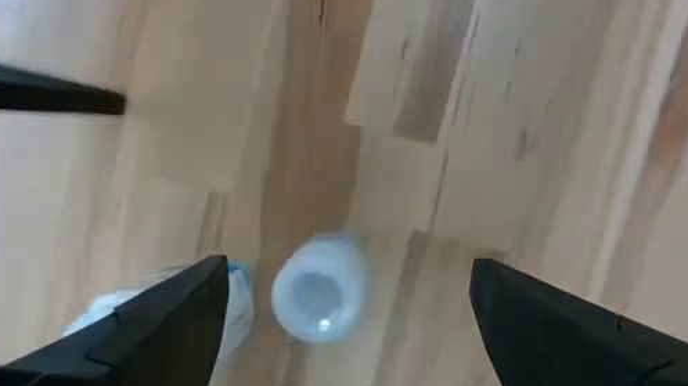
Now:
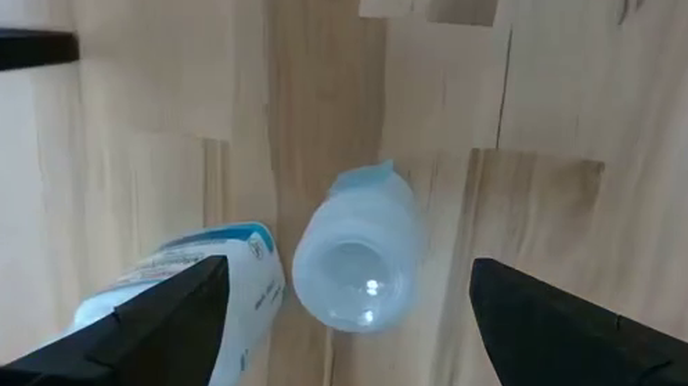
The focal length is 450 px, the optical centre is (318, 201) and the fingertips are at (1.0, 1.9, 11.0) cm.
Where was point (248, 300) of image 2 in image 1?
[232, 315]
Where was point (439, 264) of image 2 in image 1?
[380, 317]
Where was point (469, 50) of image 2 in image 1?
[418, 159]
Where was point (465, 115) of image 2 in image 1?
[411, 204]
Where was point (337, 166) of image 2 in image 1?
[312, 228]
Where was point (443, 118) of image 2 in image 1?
[395, 204]
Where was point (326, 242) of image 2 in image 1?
[304, 271]
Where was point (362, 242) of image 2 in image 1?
[329, 276]
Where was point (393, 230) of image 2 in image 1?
[352, 274]
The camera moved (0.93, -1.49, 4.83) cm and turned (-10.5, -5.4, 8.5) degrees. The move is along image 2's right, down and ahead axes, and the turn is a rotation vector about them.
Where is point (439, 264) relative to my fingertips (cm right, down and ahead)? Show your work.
Same point in image 1: (380, 317)
Lens distortion: small
Without the rotation = (380, 317) rotated by (10.5, 5.4, -8.5) degrees = (432, 220)
Shift in y = 220 - 264 = -44 px
Pixels from centre = 220 - 201 = 19 px
Depth = (focal length * move down - pixels from centre * move ahead) / shift = (450 * (-1.49) - 19 * 4.83) / (-44) = (-670.5 - 91.77) / (-44) = -762.27 / (-44) = 17.3 cm
Right of the camera = (x - centre x) * depth / focal length = (439 - 318) * 17.3 / 450 = 4.7 cm
Down from the camera = (y - centre y) * depth / focal length = (264 - 201) * 17.3 / 450 = 2.4 cm
From the fingertips = (right, down, depth) - fingertips = (4.7, 2.4, 17.3) - (1.0, 1.9, 11.0) = (3.7, 0.5, 6.3) cm
Between the fingers? no
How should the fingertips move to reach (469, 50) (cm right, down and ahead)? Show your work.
Same point in image 1: (418, 159)
Lens distortion: small
Without the rotation = (418, 159) rotated by (10.5, 5.4, -8.5) degrees = (454, 53)
Shift in x = 454 - 469 = -15 px
Pixels from centre = 454 - 318 = 136 px
Depth = (focal length * move right - pixels from centre * move ahead) / shift = (450 * 0.93 - 136 * 4.83) / (-15) = (418.5 - 656.88) / (-15) = -238.38 / (-15) = 15.9 cm
Right of the camera = (x - centre x) * depth / focal length = (469 - 318) * 15.9 / 450 = 5.3 cm
Down from the camera = (y - centre y) * depth / focal length = (50 - 201) * 15.9 / 450 = -5.3 cm
From the fingertips = (right, down, depth) - fingertips = (5.3, -5.3, 15.9) - (1.0, 1.9, 11.0) = (4.3, -7.2, 4.9) cm
Between the fingers? no
